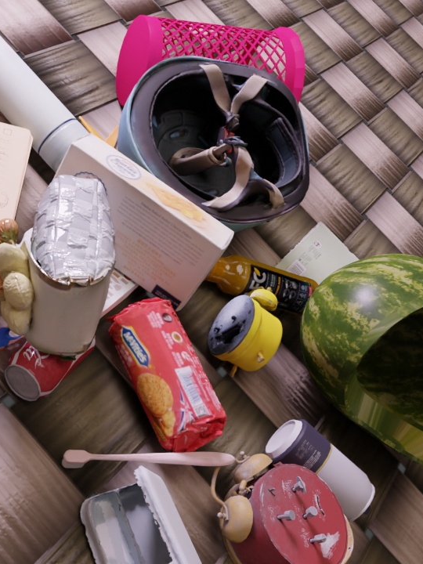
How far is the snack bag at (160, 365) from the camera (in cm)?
77.4
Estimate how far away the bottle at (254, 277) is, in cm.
93.9
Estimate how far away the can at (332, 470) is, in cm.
81.0
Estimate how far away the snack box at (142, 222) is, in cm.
83.0
